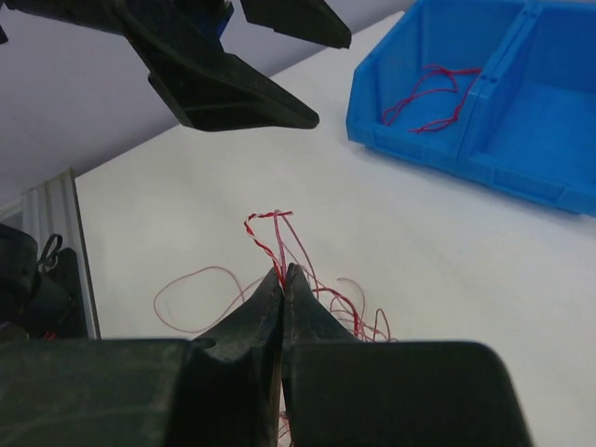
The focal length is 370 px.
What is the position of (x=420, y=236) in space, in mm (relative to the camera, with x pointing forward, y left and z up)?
(432, -142, -12)

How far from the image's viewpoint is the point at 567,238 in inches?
15.42

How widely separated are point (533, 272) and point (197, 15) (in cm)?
38.5

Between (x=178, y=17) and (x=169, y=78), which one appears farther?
(x=169, y=78)

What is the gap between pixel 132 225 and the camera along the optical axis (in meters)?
0.540

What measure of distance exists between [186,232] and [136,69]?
30.2cm

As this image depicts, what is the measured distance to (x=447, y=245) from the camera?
0.417 m

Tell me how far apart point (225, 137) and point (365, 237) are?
30.6 cm

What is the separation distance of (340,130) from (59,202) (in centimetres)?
46.9

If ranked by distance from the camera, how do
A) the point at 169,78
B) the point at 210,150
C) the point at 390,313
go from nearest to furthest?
the point at 169,78 → the point at 390,313 → the point at 210,150

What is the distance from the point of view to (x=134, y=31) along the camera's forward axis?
16.8 centimetres

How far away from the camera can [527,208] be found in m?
0.423

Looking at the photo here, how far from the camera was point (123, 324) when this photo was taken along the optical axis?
448 millimetres

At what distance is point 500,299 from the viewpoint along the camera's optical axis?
37.1 cm

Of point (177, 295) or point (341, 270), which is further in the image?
point (177, 295)

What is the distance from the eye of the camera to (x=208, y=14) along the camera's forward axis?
0.224m

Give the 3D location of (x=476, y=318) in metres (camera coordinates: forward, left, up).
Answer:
(0.365, -0.176, -0.093)

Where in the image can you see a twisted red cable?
(268, 250)
